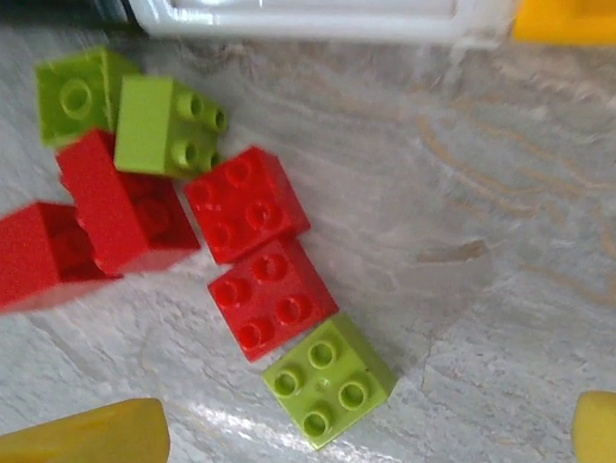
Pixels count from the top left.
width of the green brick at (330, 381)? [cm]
Around 3.5 centimeters across.
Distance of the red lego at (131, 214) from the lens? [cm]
Estimated at 15.5 centimeters.
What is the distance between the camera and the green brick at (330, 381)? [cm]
Close to 15.1 centimeters.
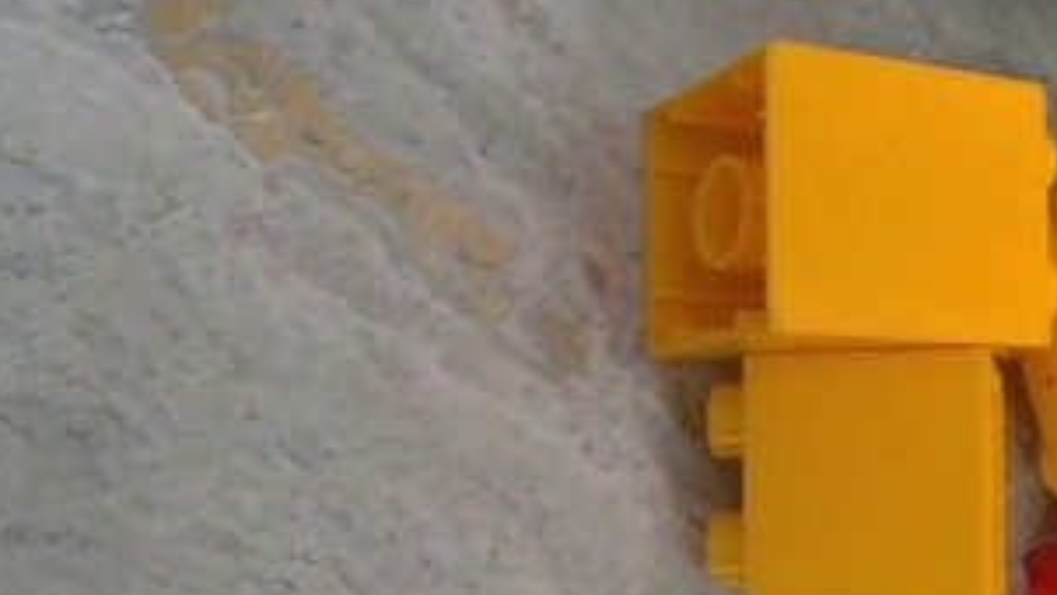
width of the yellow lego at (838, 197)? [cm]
Around 3.2 centimeters across.
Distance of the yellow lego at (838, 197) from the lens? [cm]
Estimated at 14.9 centimeters.
